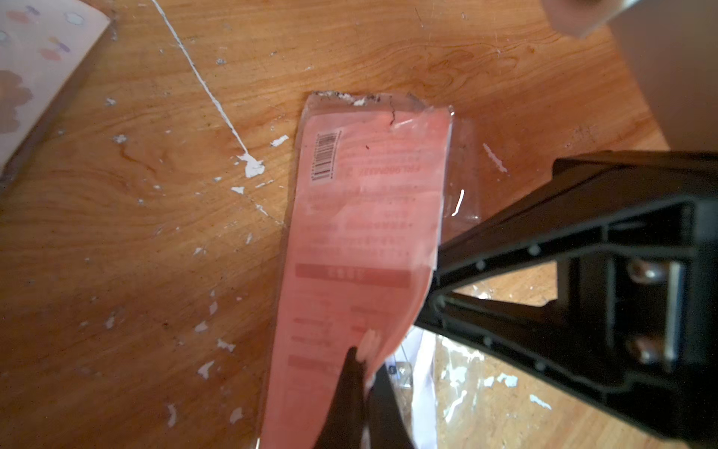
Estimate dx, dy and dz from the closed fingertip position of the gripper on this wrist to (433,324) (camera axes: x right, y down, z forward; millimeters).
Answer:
(32, -7, 16)

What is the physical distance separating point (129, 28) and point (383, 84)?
14.3 cm

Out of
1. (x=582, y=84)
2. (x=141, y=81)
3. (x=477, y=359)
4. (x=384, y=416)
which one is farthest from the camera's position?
(x=582, y=84)

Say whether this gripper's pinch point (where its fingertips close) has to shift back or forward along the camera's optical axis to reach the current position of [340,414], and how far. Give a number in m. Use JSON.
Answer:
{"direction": "back", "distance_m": 0.030}

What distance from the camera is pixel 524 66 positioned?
0.236 m

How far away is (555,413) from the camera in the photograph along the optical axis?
0.538 ft

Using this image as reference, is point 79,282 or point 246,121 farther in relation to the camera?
point 246,121

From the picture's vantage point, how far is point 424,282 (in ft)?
0.341

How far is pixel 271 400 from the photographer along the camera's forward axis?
112mm

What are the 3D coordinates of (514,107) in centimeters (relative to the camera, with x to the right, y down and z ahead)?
(13.2, -8.9, 21.8)

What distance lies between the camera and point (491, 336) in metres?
0.095

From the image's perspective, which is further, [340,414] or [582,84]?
[582,84]

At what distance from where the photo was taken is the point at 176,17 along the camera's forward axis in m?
0.138

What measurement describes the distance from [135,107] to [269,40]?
8.1cm

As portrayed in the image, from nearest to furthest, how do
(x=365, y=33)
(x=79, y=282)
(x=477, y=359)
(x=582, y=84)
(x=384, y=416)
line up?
(x=384, y=416)
(x=79, y=282)
(x=477, y=359)
(x=365, y=33)
(x=582, y=84)

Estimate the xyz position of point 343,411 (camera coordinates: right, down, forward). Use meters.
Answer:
(-0.005, 0.048, 0.066)

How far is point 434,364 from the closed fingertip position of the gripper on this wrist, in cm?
6.7

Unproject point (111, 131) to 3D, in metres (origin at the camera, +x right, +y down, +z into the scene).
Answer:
(-0.117, -0.038, 0.116)

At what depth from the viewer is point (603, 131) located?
0.257 metres

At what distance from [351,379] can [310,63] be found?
0.164 m

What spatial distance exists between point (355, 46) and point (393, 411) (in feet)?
0.631

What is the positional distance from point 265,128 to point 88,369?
12.3cm

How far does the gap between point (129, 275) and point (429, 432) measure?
16.1 centimetres

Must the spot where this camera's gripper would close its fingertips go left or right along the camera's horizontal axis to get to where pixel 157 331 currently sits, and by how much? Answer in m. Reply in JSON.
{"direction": "left", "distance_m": 0.087}

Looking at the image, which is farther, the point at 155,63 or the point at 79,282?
the point at 155,63

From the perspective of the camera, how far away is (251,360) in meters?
0.116

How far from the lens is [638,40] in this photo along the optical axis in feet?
0.249
